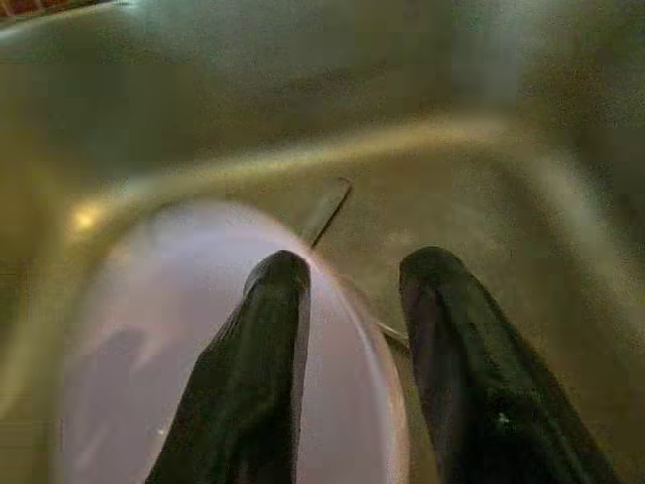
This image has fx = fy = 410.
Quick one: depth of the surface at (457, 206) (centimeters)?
The camera is 29.5 centimeters from the surface at (457, 206).

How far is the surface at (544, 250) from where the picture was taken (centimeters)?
Its depth is about 26.2 centimeters.

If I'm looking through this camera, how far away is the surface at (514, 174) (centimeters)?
Estimated at 28.9 centimeters.

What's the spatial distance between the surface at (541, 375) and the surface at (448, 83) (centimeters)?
Roughly 26.0 centimeters in a straight line.

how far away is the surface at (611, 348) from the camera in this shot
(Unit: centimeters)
22.1 centimeters.

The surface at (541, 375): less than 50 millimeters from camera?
No

